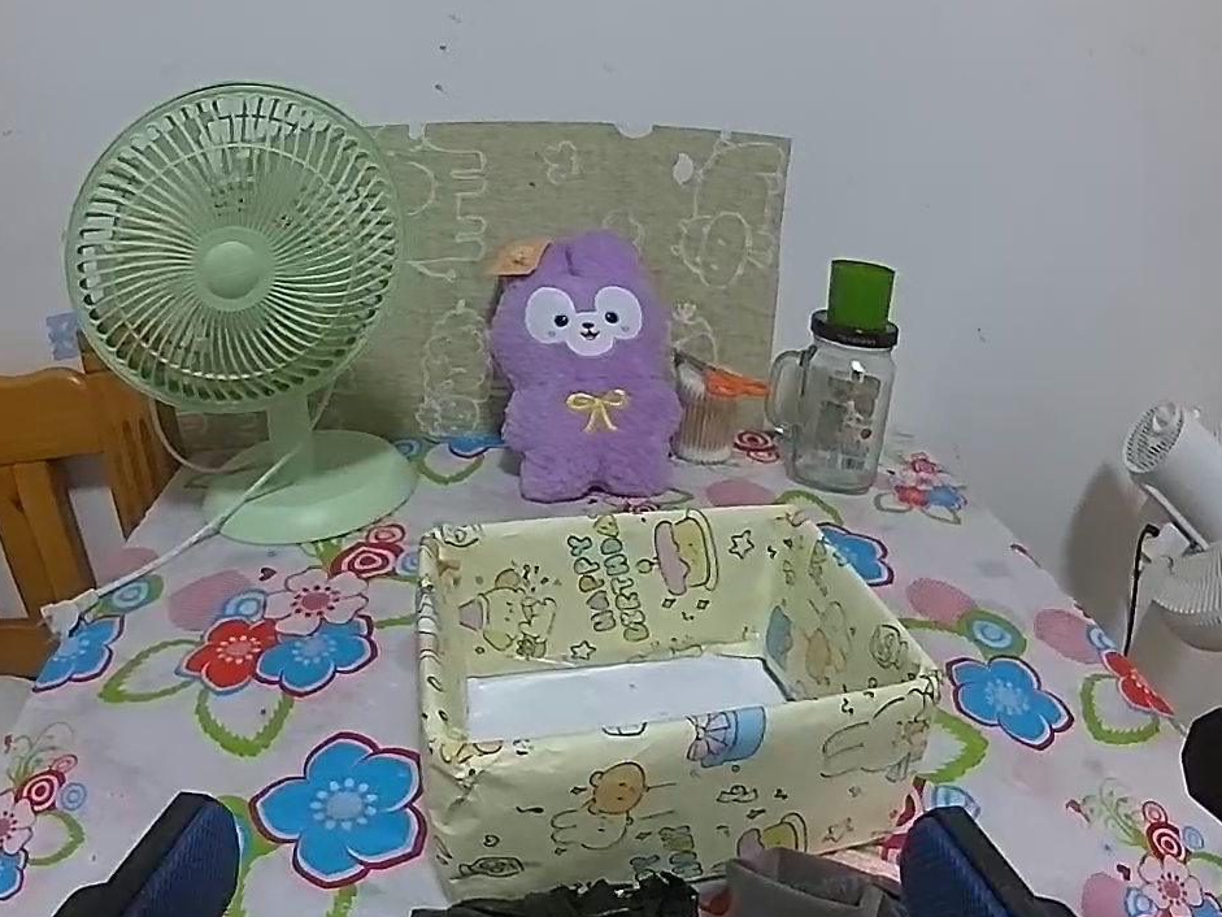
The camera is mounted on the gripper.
need distance the purple plush seen at column 581, row 346 to the green lid seen at column 862, row 287
Answer in a sentence. -> The vector from the purple plush seen at column 581, row 346 to the green lid seen at column 862, row 287 has a length of 22.5 cm.
distance camera the green lid
Answer in a sentence. -> From where the picture was taken, the green lid is about 55.9 cm away.
Can you estimate how wide the purple plush actually is? Answer in a sentence. -> The physical width of the purple plush comes out to 12.6 cm.
How far from the camera would you say the purple plush is? Answer in a sentence. -> The estimated depth of the purple plush from the camera is 59.1 cm.
What's the camera depth reading for the green desk fan? Answer in a sentence. -> Seen from the camera, the green desk fan lies at a depth of 40.3 cm.
